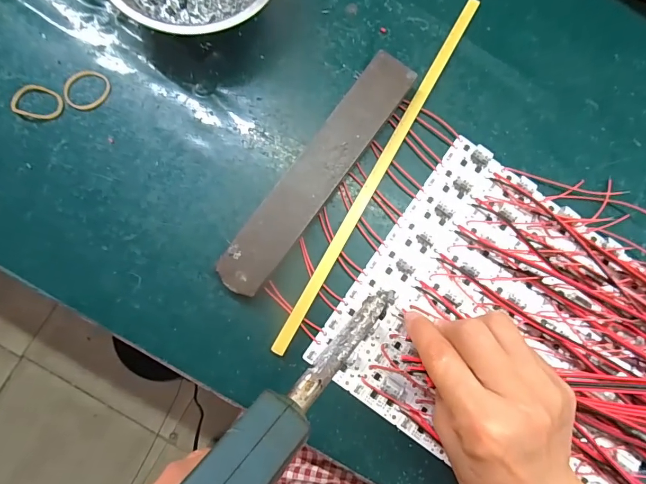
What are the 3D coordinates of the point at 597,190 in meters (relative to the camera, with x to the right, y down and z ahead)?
(0.216, -0.041, 0.297)

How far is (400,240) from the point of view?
0.28 m

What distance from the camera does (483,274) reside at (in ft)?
0.93

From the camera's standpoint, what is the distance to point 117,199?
279mm

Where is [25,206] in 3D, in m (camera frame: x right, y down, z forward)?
(-0.208, -0.025, 0.276)

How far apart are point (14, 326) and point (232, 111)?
98.2 cm

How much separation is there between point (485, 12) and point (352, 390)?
31.1 centimetres

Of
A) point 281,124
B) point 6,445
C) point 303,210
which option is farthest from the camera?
point 6,445

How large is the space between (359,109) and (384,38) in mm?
75

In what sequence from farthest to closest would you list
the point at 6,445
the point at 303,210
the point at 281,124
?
the point at 6,445, the point at 281,124, the point at 303,210

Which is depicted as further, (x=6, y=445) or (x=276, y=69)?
(x=6, y=445)

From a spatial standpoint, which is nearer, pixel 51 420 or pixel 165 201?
pixel 165 201

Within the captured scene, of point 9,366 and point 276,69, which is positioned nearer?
point 276,69

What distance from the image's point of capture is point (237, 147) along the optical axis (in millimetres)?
285

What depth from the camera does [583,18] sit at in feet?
1.02

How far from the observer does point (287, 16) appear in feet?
0.98

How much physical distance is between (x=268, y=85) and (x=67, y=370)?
956 mm

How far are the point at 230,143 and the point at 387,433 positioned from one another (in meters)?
0.23

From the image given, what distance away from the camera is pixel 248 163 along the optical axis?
11.20 inches

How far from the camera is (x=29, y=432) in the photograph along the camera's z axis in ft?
2.97

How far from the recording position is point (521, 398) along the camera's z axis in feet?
0.62

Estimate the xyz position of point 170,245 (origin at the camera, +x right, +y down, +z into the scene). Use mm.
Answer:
(-107, 3, 275)

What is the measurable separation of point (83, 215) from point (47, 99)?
9.0 centimetres
